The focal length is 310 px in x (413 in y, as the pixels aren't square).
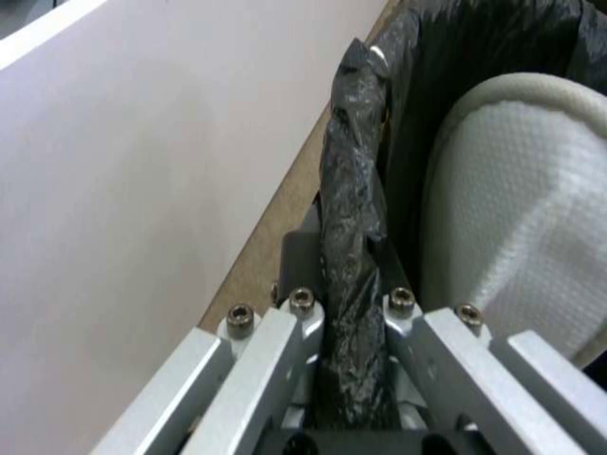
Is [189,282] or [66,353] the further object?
[189,282]

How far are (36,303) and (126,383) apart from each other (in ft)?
0.596

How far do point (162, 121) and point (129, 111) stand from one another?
45mm

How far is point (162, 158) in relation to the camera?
37.6 cm

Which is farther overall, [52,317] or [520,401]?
[52,317]

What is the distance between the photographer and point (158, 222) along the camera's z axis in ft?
1.316

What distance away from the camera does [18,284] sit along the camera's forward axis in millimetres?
269

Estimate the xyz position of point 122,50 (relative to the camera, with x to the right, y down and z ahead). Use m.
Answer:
(-0.168, -0.123, 0.291)

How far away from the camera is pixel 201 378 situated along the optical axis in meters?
0.077

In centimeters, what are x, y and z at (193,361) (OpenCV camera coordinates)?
(-2.8, 2.6, 7.9)

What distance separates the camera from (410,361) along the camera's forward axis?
0.301 feet

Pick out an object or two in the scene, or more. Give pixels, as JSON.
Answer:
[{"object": "white slipper", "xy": [525, 215]}]

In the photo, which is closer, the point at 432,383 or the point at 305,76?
the point at 432,383

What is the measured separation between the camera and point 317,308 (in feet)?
0.336

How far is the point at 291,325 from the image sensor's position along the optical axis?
87 mm

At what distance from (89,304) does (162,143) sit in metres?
0.158

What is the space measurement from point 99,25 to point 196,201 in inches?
8.68

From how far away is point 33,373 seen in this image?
12.08 inches
